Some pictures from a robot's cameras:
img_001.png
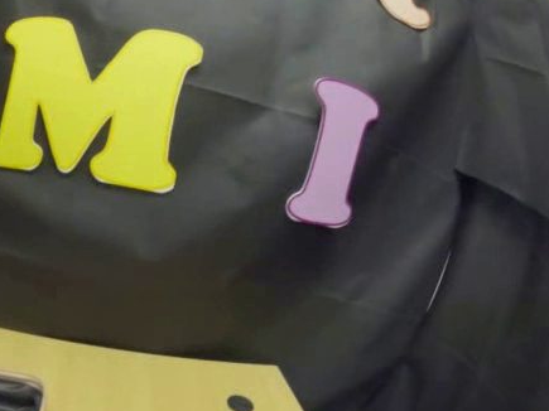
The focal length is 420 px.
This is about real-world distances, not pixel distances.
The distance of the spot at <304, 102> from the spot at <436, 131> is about 0.383 m.
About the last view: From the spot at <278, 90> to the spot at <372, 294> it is 0.572 m.
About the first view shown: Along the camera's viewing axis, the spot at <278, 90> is 0.749 m out.
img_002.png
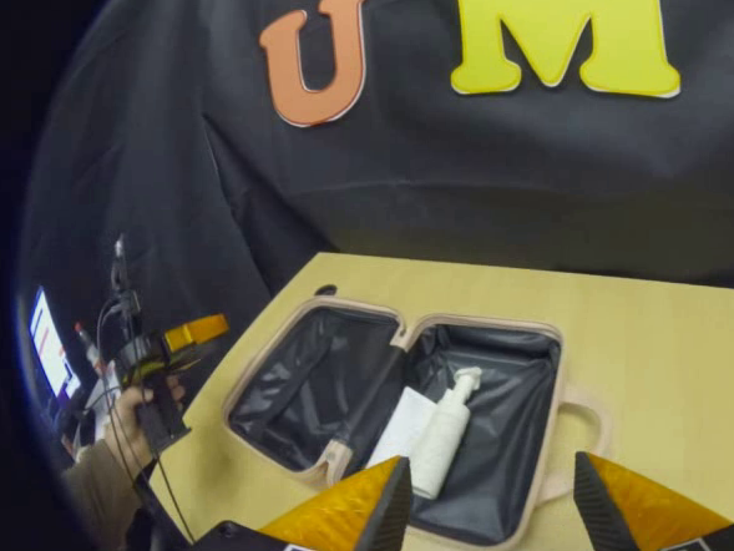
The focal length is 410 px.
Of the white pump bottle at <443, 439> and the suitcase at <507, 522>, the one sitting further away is the white pump bottle.
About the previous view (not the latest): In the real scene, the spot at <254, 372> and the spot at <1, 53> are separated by 0.936 m, point to point.
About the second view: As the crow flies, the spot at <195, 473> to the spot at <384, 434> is 0.338 m.
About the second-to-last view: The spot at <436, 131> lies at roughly 0.928 m from the camera.
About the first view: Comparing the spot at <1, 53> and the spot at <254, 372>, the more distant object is the spot at <254, 372>.
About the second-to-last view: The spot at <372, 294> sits 0.930 m from the camera.
